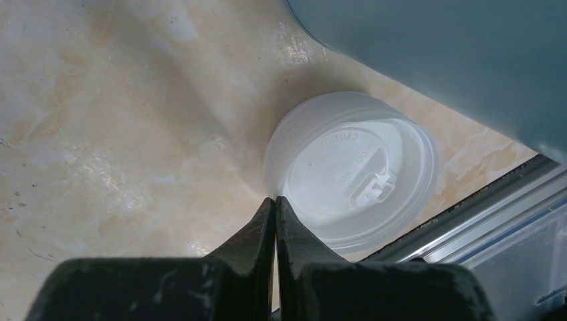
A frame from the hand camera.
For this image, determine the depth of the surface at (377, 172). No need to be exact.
The camera is 16cm from the surface at (377, 172).
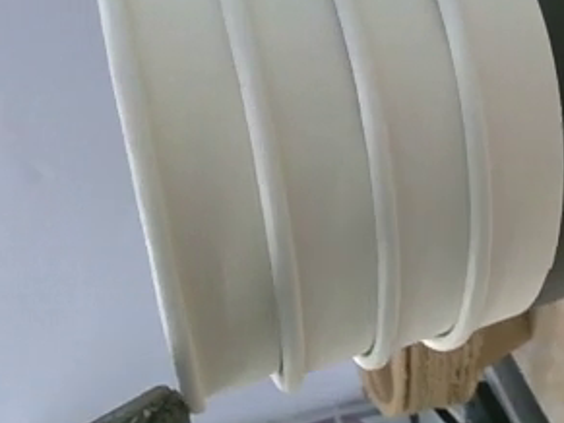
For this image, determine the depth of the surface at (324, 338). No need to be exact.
The camera is 13cm from the surface at (324, 338).
